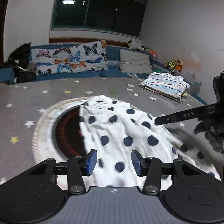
### Next: depth of the surface at (x=195, y=88) minus depth of the surface at (x=87, y=132). A rough figure will do.
1302 mm.

### The polka-dot garment near (x=122, y=134) — depth? A rough figure will do.
241 mm.

### How far is the surface at (x=49, y=109) from where the picture was taken? A rough figure will do.
322 mm.

### Could you estimate how far the surface at (x=72, y=141) is from the camera? A rough figure will do.
251 mm.

### So how far away from us is the surface at (x=71, y=42) in this picture? A rough figure will do.
1937 mm.

### Quick one: depth of the surface at (x=7, y=118)? A rough figure will do.
258 mm.

### I want to know how far the polka-dot garment near (x=122, y=134) is from the surface at (x=49, y=109). A rough figure will do.
213 mm.

### Estimate the camera's range to the surface at (x=37, y=26). A rough figure will do.
1333 mm.

